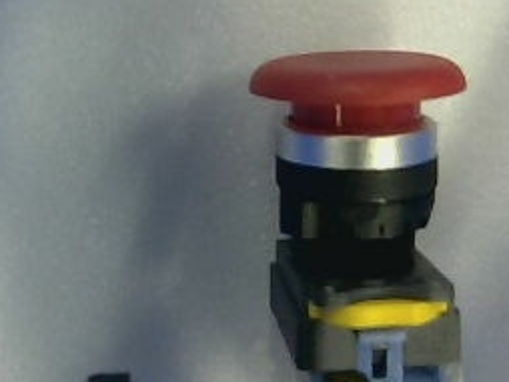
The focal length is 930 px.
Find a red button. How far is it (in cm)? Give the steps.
Location: (341, 93)
Opposite edges: (253, 93), (455, 93)
Span in the image = 455 − 253 = 202 px
Physical span ≈ 3.7 cm
Depth = focal length × physical span / span in the image = 930 × 3.7 / 202 = 17.0 cm
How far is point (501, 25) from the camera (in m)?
0.196
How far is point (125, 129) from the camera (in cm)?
19.6
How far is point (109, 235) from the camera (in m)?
0.199
